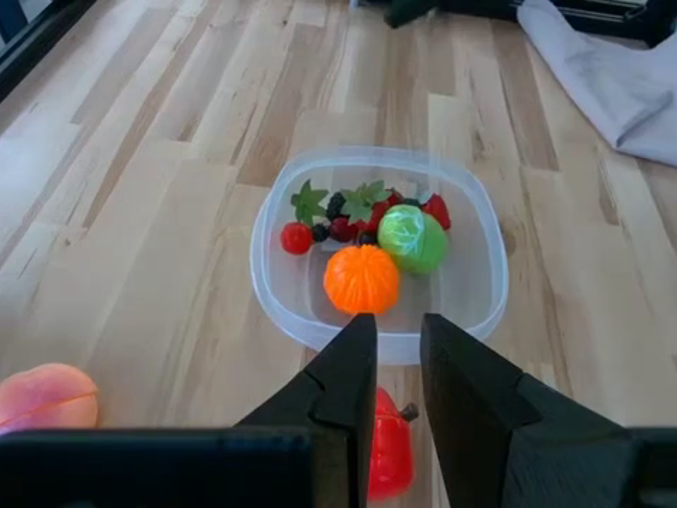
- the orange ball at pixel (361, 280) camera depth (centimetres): 30.4
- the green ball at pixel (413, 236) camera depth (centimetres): 31.5
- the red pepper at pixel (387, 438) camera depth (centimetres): 24.1
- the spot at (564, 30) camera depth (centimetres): 57.1
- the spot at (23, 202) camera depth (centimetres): 37.5
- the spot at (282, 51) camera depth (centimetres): 53.4
